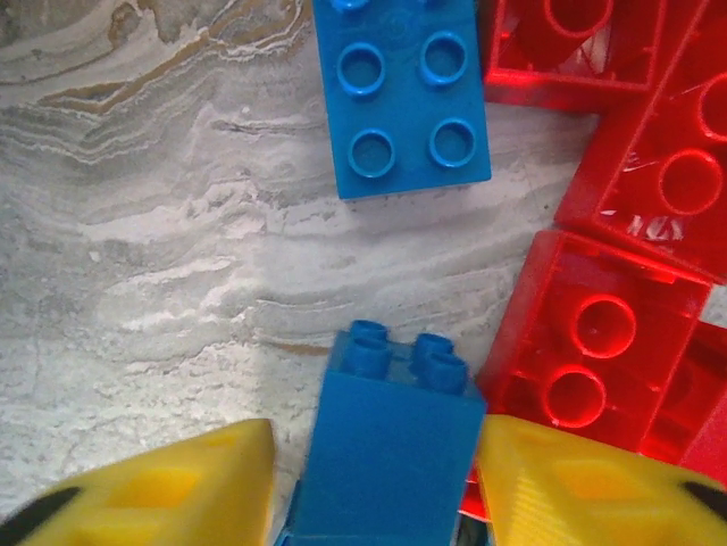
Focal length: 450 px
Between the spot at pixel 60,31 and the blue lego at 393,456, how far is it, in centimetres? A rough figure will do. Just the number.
12
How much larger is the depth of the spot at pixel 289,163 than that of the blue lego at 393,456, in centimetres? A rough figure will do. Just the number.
3
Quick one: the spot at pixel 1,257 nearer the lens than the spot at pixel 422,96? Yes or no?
No.
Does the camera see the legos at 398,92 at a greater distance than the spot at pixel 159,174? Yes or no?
No.
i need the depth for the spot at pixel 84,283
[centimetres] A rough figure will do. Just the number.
11
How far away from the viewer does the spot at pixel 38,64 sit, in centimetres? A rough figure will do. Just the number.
11
